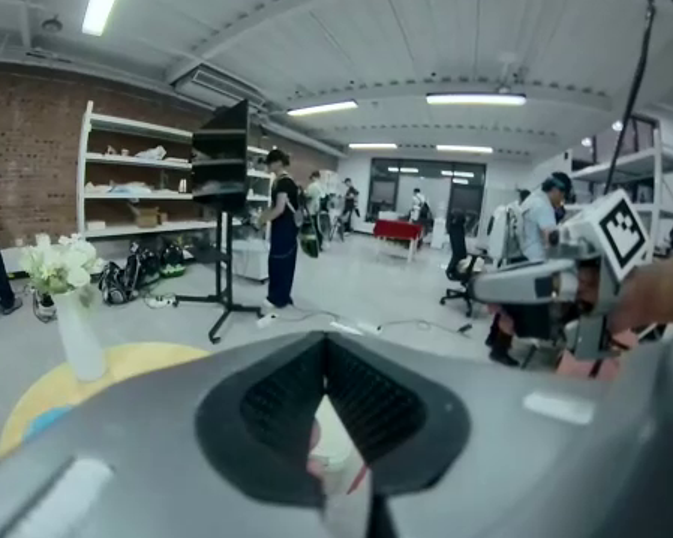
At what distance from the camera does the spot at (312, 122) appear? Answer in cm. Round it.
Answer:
446
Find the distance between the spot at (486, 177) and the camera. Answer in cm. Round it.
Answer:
528
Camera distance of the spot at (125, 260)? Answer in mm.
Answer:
2306
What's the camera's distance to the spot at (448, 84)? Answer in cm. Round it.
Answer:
221
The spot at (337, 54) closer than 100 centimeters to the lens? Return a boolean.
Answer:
false
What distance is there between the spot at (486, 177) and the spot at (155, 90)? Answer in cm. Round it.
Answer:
753
